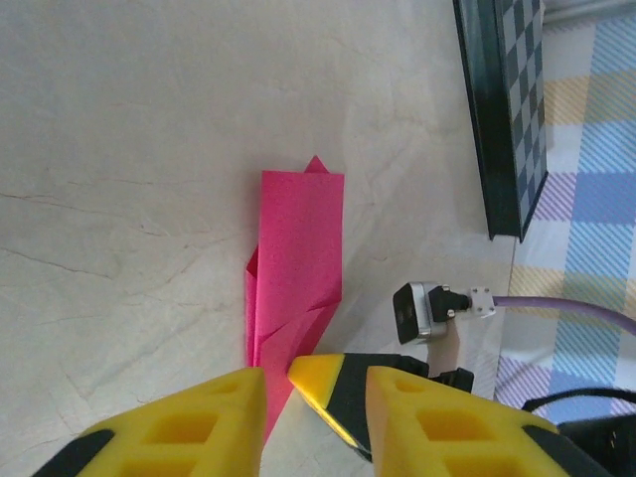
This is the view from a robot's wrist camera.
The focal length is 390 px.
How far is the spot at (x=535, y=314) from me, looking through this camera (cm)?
70.3

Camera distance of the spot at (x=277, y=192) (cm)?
22.6

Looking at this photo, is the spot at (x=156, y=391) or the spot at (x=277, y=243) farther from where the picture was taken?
spot at (x=277, y=243)

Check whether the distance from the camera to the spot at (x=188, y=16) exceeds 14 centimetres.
Yes.

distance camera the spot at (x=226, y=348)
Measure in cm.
22.1

